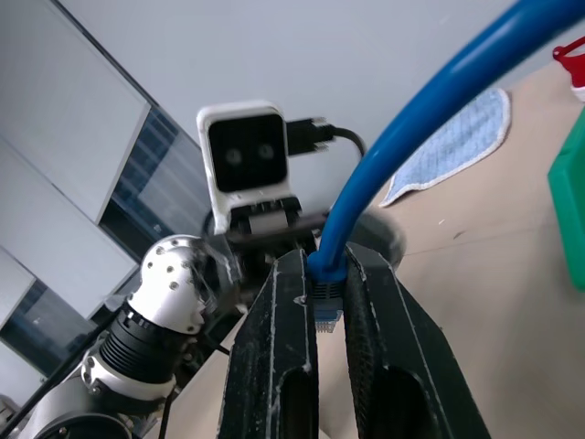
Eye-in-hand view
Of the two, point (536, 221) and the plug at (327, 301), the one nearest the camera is the plug at (327, 301).
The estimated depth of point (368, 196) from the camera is 6.6 centimeters.
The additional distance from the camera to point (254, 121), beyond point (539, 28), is 14.3 centimeters.
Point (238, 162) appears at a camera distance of 19.3 centimeters.
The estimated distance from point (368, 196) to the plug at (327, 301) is 3.5 centimeters.
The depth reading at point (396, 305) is 6.8 centimeters.
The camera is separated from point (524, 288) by 24.6 centimeters.
